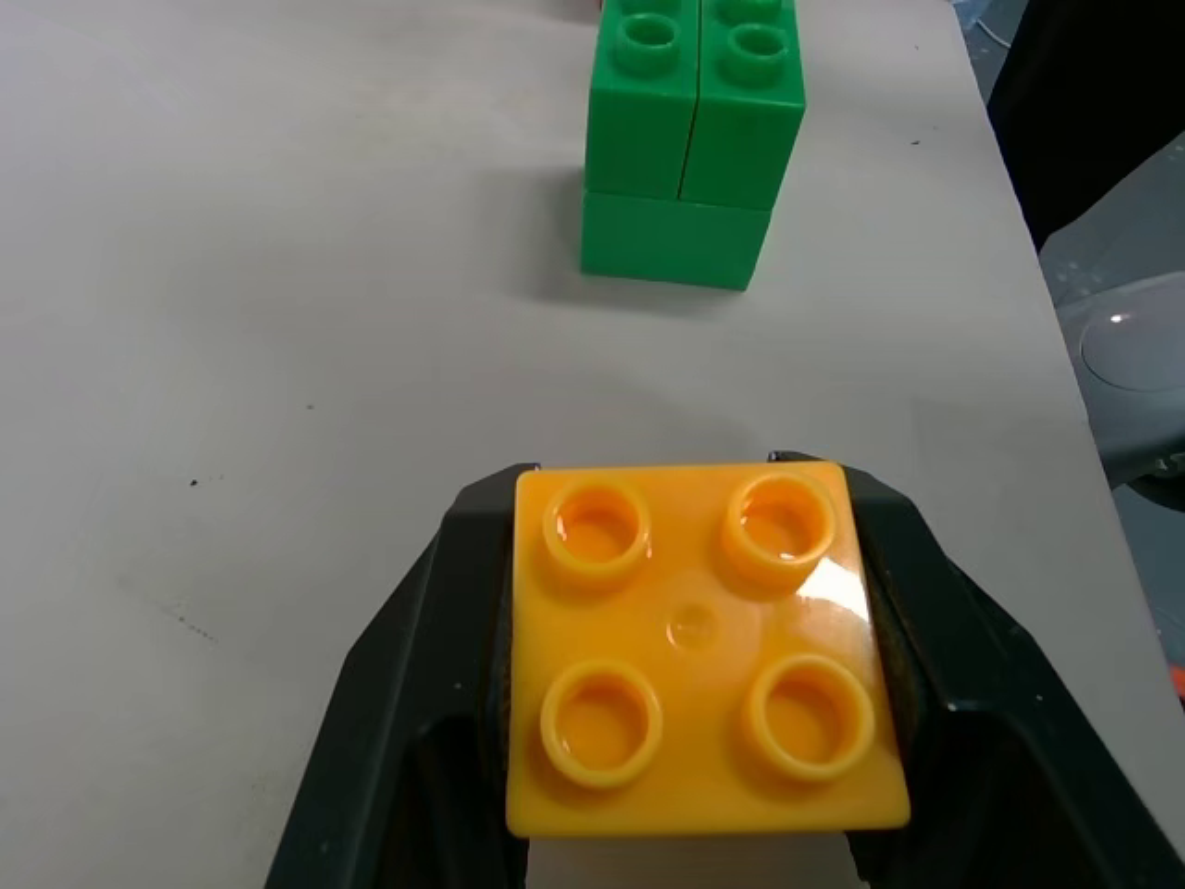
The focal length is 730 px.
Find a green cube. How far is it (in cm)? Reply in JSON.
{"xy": [648, 45], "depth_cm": 10.5}
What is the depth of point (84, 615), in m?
0.098
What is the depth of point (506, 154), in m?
0.152
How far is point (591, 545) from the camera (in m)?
0.072
